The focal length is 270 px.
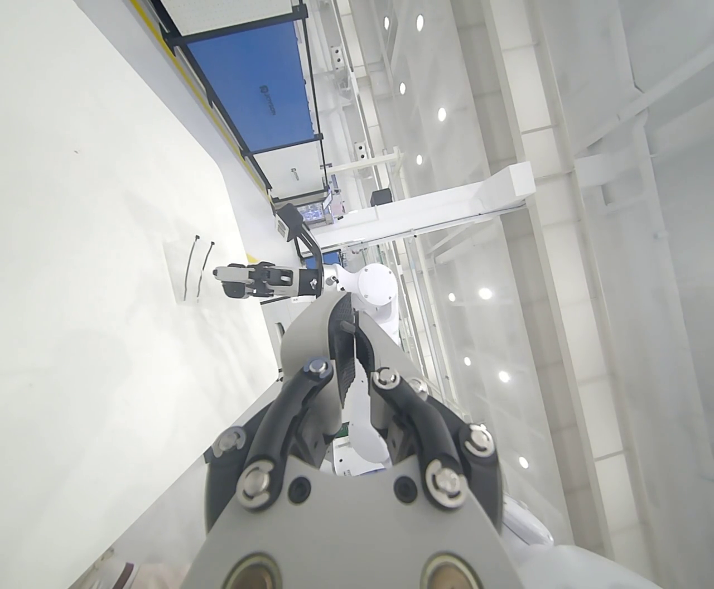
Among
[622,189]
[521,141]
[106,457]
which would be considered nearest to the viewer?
[106,457]

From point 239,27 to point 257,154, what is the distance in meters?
1.369

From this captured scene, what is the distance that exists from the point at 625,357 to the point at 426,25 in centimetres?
434.4

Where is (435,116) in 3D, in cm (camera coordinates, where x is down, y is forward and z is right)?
(-262.1, 343.7, 115.5)

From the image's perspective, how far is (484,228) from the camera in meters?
3.224

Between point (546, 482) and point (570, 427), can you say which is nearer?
point (570, 427)

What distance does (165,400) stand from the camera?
1.020 ft

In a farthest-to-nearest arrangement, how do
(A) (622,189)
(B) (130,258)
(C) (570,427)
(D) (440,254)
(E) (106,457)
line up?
(D) (440,254), (C) (570,427), (A) (622,189), (B) (130,258), (E) (106,457)

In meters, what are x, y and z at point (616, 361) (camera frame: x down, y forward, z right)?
(0.449, 2.219, 2.387)

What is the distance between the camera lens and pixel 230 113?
222.3cm

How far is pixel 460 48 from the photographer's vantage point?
8.985 ft

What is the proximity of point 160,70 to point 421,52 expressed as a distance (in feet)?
11.322

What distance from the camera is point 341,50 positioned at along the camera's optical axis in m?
4.082

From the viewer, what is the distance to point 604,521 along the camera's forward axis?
2305 mm

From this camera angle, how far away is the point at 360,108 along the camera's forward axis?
4.470 m

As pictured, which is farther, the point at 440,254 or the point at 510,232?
the point at 440,254

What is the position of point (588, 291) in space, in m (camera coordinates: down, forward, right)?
(-0.170, 2.272, 2.154)

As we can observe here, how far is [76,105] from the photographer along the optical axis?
0.258m

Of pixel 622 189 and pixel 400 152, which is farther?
pixel 400 152

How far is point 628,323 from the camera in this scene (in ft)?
6.745

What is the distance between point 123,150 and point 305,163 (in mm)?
3308

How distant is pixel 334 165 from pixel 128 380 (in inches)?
194.72

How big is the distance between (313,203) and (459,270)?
8.076ft
